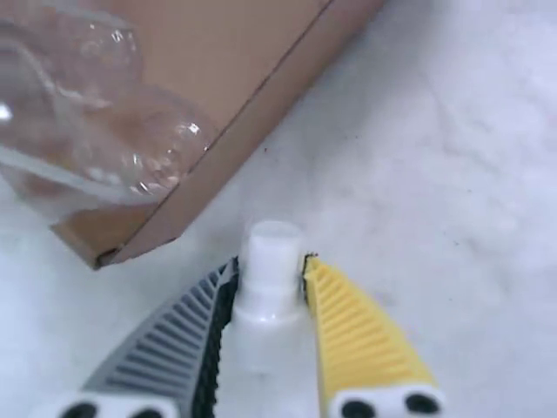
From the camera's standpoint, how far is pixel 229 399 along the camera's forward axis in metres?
0.182

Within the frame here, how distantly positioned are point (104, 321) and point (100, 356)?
0.019 metres

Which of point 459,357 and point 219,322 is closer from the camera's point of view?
point 219,322

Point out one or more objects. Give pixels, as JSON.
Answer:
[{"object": "cardboard box", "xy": [262, 114]}]

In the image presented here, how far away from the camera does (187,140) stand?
0.167 meters

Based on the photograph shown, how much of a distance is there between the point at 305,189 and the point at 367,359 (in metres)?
0.086

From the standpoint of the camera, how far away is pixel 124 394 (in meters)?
0.077

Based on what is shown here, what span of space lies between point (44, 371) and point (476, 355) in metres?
0.213

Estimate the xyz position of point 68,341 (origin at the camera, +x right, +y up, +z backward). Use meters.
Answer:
(-0.110, -0.068, -0.205)

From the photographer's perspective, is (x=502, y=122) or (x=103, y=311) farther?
(x=103, y=311)

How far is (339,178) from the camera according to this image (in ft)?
0.524

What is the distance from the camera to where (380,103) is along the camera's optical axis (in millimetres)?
152

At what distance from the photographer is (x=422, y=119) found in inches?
5.85

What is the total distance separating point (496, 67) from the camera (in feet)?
0.464

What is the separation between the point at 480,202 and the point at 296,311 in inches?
3.23

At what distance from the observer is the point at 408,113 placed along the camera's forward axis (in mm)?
149

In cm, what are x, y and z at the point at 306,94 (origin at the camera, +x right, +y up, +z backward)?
(1.1, 4.6, -15.8)
